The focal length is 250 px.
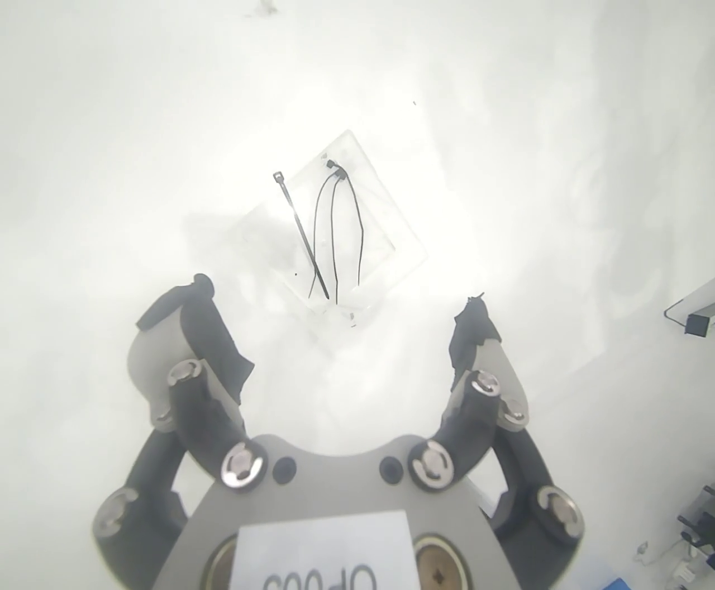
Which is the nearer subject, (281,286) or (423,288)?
(281,286)

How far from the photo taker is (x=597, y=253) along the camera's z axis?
26.2 cm

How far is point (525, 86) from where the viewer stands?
19.9 cm

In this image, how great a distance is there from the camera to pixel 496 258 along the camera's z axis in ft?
0.764

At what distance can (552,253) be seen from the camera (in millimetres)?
248

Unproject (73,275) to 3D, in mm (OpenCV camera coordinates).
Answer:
(-170, -11, 156)

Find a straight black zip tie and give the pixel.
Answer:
(318, 275)

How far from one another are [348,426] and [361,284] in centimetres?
13.8

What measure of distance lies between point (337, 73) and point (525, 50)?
15.3 cm

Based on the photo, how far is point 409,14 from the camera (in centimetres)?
16.7

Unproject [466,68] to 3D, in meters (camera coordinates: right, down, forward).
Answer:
(0.090, -0.166, 0.184)

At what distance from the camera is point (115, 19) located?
0.134 m

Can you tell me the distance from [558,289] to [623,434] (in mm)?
294

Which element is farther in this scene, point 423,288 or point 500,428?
point 423,288

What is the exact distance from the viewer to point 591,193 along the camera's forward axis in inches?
9.51

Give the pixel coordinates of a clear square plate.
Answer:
(403, 235)

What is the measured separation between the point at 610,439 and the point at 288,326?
492mm

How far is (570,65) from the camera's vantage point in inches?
8.02

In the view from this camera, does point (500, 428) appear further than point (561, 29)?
No
